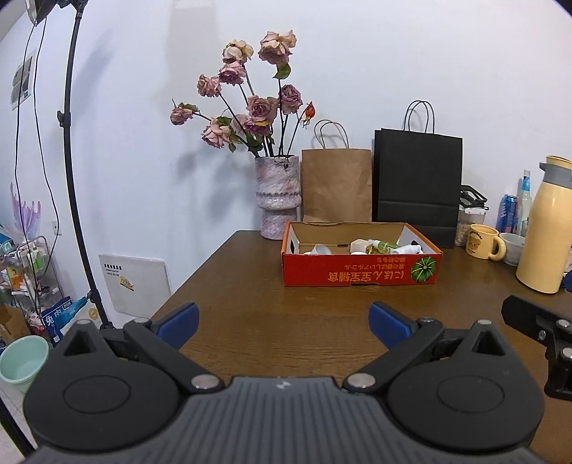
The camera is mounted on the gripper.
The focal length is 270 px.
Along the viewing direction, how far away is pixel [93, 244]?
A) 316 cm B) 184 cm C) 107 cm
C

Estimate depth: the red cardboard box @ [361, 275].
A) 50 cm B) 100 cm C) 12 cm D) 25 cm
A

how far away is the brown paper bag @ [336, 186] from the camera in this shot
A) 75 cm B) 21 cm C) 49 cm D) 33 cm
A

Tell me the distance from the viewpoint to the light stand @ [70, 178].
A) 58 cm B) 100 cm
A

Can you estimate how far pixel [335, 141] is from the red cardboard box @ [361, 275]?
A) 108 cm B) 45 cm C) 70 cm
B

